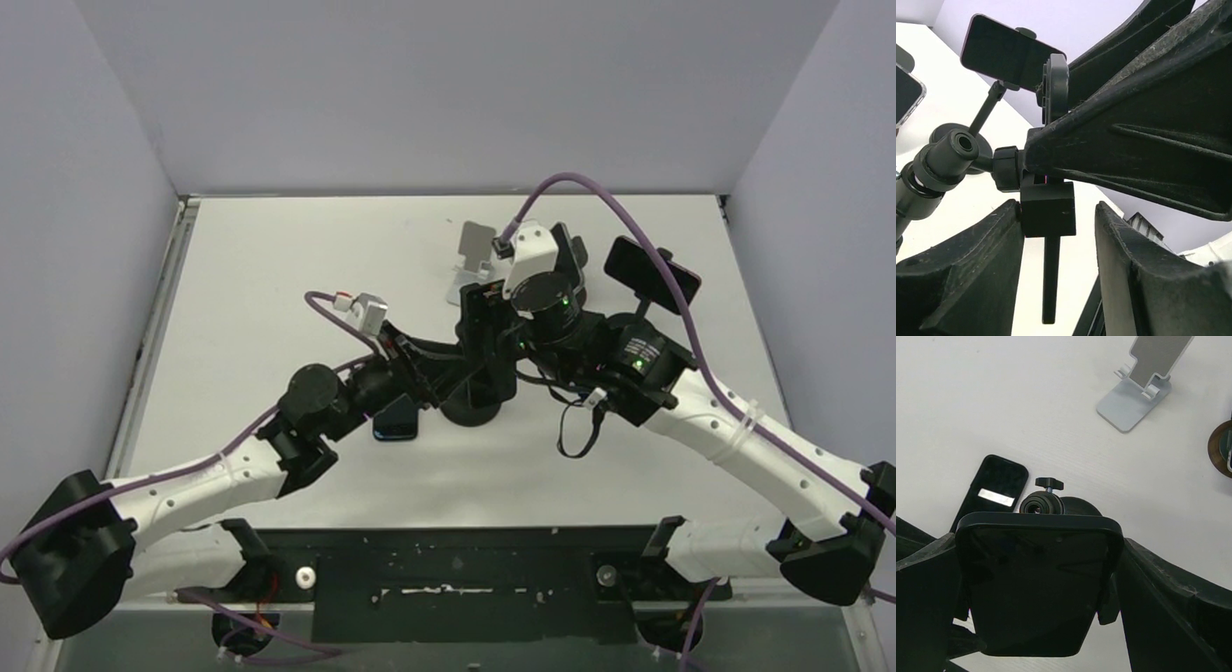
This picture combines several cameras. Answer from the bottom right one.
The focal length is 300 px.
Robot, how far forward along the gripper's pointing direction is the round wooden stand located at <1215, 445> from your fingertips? 26.1 cm.
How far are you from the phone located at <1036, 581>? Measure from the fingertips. About 2.0 cm.
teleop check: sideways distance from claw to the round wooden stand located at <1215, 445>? Close to 25.1 cm right.
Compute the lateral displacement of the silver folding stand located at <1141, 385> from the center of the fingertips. 13.9 cm right to line up with the silver folding stand located at <1141, 385>.
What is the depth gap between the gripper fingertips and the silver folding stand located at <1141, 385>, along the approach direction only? 31.7 cm more.
